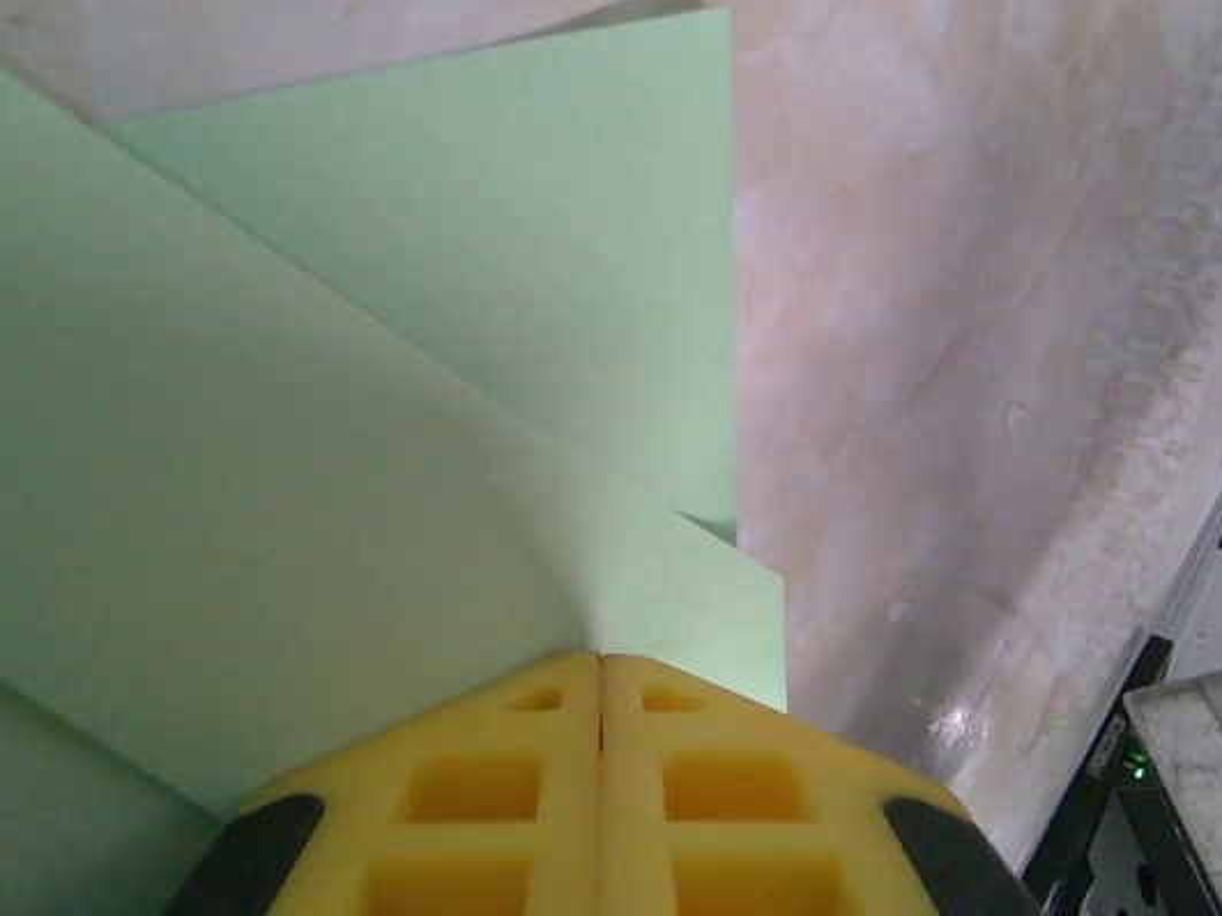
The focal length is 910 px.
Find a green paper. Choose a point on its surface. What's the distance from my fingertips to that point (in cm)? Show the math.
Where the fingertips would meet: at (600, 701), depth ~ 9.4 cm
Green paper: at (180, 495), depth ~ 5.7 cm
Ahead = object depth - fingertip depth = 5.7 - 9.4 = -3.7 cm
Right of the fingertips ~ -2.7 cm
Down from the fingertips ~ -2.6 cm
Total distance = sqrt(ahead**2 + right**2 + down**2) = sqrt((-3.7)**2 + (-2.7)**2 + (-2.6)**2) = 5.3 cm
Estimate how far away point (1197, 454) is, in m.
0.419
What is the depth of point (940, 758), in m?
0.210
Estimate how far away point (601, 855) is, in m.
0.058
